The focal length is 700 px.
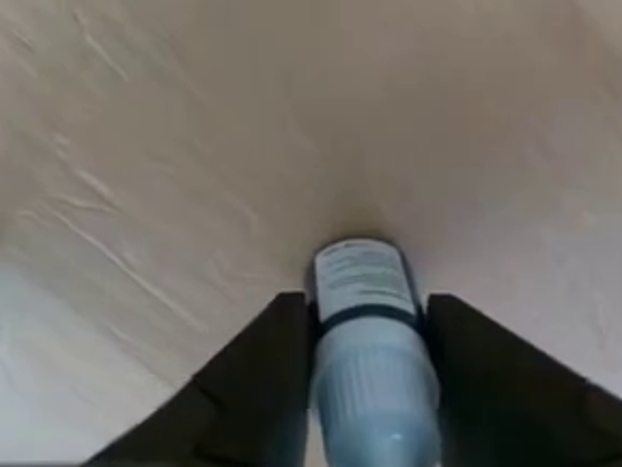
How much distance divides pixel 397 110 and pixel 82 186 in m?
0.052

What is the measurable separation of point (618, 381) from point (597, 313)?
17 mm

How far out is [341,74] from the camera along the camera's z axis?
0.343 ft

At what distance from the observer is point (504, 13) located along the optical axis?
0.330ft

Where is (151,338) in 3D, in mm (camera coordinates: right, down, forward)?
(-29, 19, 126)

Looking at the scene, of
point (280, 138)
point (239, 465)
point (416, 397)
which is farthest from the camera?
point (280, 138)

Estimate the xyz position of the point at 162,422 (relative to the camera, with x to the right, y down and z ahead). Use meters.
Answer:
(-0.014, 0.018, 0.066)

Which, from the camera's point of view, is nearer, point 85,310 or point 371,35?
point 371,35

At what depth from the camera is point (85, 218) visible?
11.5 centimetres

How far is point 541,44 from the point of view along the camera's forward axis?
10.3 centimetres

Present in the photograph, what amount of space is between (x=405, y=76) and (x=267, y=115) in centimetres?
2.2

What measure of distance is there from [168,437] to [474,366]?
3.7cm

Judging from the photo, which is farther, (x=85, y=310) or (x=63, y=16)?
(x=85, y=310)

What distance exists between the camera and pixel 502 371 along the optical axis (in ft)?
0.258

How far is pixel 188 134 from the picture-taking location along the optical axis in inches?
4.28

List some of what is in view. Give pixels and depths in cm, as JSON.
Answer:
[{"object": "pale cap", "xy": [371, 388], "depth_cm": 8.5}]

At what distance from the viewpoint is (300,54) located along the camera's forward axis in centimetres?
10.3

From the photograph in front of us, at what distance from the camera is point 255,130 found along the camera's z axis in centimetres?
10.8
